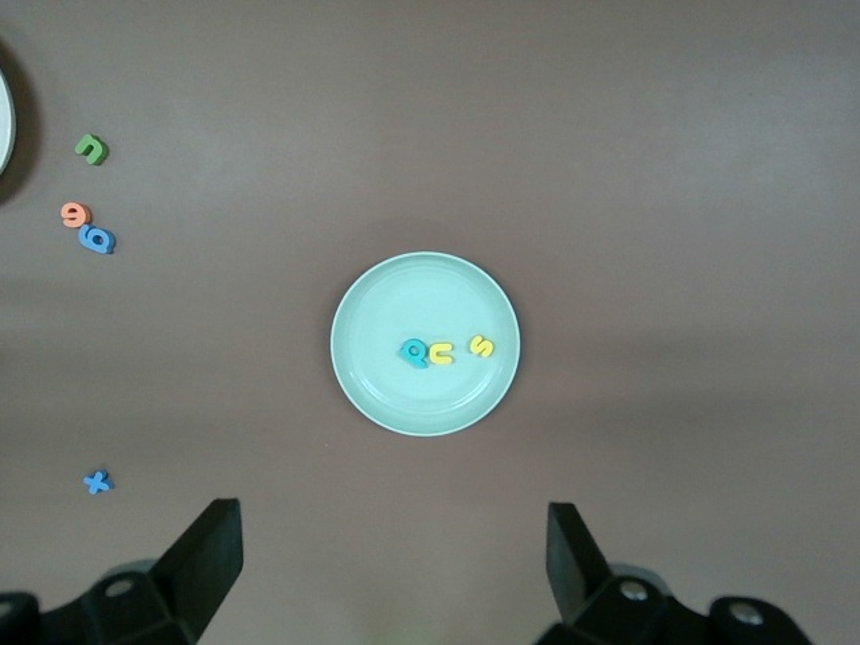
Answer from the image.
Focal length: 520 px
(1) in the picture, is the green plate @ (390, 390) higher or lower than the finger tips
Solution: higher
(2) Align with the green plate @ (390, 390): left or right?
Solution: left
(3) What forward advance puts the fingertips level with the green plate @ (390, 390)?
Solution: around 40.6 cm
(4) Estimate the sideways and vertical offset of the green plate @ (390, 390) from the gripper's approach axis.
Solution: left: 3.3 cm, down: 6.0 cm
